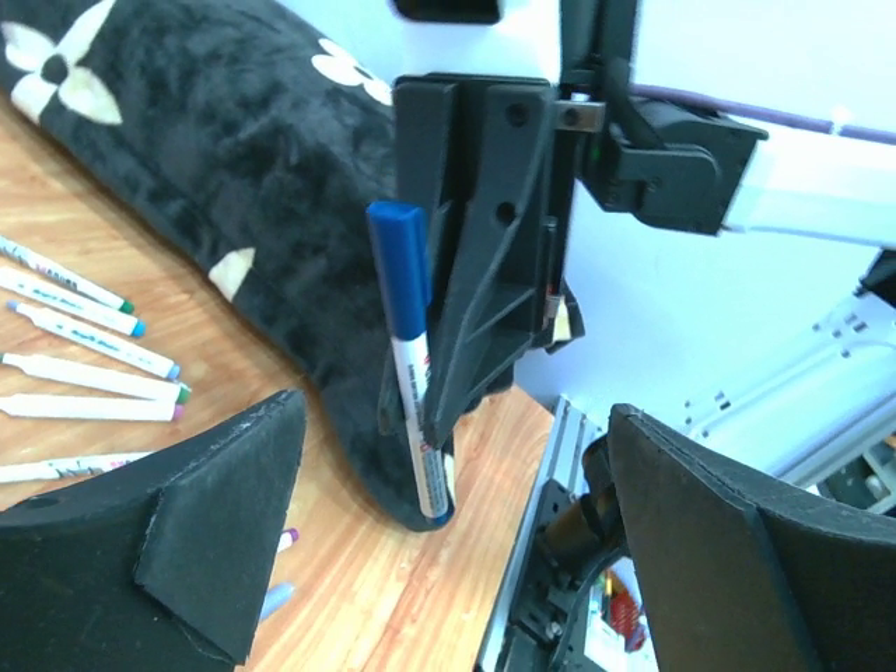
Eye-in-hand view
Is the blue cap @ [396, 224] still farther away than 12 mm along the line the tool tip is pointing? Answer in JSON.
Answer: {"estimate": true}
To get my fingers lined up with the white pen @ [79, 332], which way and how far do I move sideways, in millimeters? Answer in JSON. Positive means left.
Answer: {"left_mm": 260}
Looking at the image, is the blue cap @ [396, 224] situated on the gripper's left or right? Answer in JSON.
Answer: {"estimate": "left"}
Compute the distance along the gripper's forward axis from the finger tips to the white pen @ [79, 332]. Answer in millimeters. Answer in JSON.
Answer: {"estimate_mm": 154}
